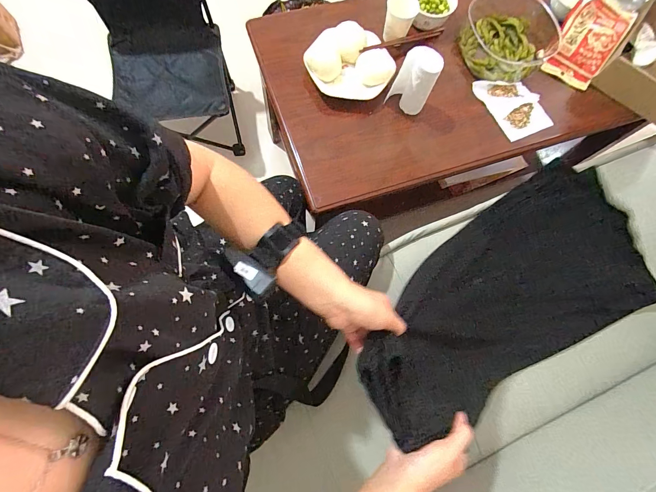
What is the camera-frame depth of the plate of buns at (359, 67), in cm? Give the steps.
Opposite edges: (325, 29), (374, 98)
Physical span parallel to the image plane: about 19.4 cm
Span in pixels = sqrt((374 - 325)^2 + (98 - 29)^2) = 85 px
Focal length: about 320 px
Depth = focal length * physical span / span in pixels = 320 * 19.4 / 85 = 73.0 cm
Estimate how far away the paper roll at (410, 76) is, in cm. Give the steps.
Opposite edges: (434, 49), (403, 112)
Physical span parallel to the image plane: about 15.1 cm
Span in pixels = sqrt((434 - 403)^2 + (112 - 49)^2) = 70 px
Depth = focal length * physical span / span in pixels = 320 * 15.1 / 70 = 69.0 cm
